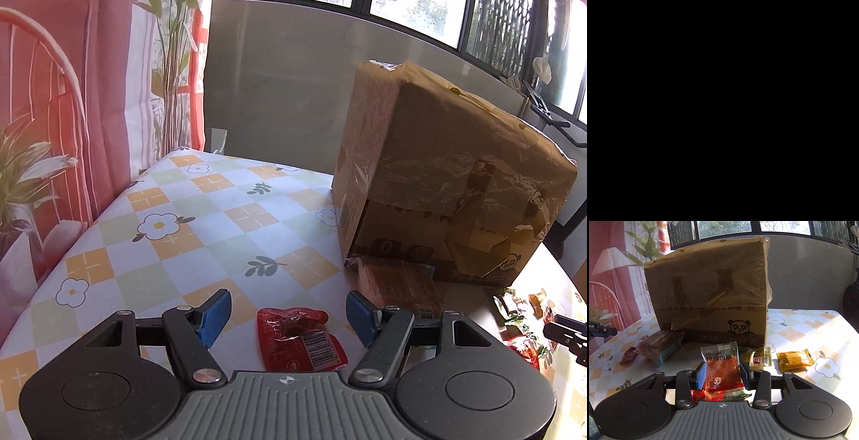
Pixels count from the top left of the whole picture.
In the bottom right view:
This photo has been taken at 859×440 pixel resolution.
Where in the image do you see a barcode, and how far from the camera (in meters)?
(761, 359), 0.237 meters

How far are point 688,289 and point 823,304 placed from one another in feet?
5.591

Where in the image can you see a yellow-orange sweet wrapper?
[793,360]

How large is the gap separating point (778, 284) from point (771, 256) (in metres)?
0.333

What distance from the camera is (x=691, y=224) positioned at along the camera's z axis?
1297 mm

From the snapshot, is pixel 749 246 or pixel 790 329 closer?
pixel 749 246

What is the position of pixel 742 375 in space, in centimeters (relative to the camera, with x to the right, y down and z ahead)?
(1.7, 4.0, 11.3)

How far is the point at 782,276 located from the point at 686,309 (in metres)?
1.372

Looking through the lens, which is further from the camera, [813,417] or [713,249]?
[713,249]

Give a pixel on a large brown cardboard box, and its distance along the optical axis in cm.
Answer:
[709,287], 24.0 cm

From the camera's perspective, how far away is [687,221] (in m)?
1.289

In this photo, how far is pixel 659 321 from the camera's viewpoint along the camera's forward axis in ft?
1.129

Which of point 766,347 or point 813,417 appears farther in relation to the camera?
point 766,347

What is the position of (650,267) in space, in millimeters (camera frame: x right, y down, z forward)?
(-177, -156, 260)

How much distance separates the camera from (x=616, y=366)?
26.6cm

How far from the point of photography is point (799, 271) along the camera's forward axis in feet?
3.973

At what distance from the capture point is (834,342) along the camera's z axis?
24.3 cm

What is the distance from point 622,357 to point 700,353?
0.246 meters

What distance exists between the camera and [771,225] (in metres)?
1.127

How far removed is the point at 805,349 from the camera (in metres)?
0.231
